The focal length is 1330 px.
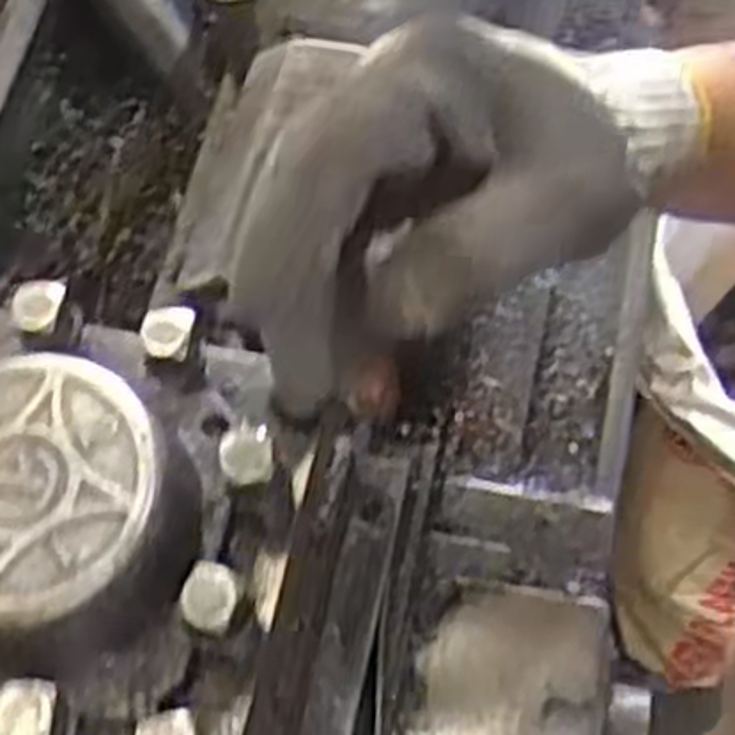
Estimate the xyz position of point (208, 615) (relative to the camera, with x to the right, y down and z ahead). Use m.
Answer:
(-0.045, 0.071, 0.381)

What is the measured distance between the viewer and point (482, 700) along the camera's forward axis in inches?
21.92

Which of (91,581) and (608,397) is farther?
(608,397)

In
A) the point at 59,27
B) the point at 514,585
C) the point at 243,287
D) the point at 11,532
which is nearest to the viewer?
the point at 243,287

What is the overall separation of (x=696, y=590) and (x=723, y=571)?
40 mm

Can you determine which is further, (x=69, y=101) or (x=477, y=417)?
(x=69, y=101)

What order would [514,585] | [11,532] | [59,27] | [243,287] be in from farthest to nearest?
1. [59,27]
2. [514,585]
3. [11,532]
4. [243,287]

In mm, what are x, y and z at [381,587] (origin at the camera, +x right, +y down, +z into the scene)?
(6, 87, 527)

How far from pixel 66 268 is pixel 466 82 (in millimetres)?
515

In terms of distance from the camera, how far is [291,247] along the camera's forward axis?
13.64 inches

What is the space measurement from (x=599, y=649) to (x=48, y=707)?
0.267 metres

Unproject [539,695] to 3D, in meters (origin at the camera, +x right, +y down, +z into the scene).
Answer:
(0.071, 0.136, 0.554)

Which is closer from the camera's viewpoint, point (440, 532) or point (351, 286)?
point (351, 286)

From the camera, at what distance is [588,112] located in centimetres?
35.7

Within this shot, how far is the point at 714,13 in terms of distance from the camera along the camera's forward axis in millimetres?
1805

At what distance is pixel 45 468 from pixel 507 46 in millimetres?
180

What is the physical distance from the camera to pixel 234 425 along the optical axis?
1.470 ft

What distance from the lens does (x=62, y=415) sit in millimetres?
399

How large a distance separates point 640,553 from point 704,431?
1.015ft

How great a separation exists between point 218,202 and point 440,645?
0.215 m

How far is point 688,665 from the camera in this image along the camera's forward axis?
1385 mm

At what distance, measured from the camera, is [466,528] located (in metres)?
0.604

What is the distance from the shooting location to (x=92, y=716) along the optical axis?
0.404 metres
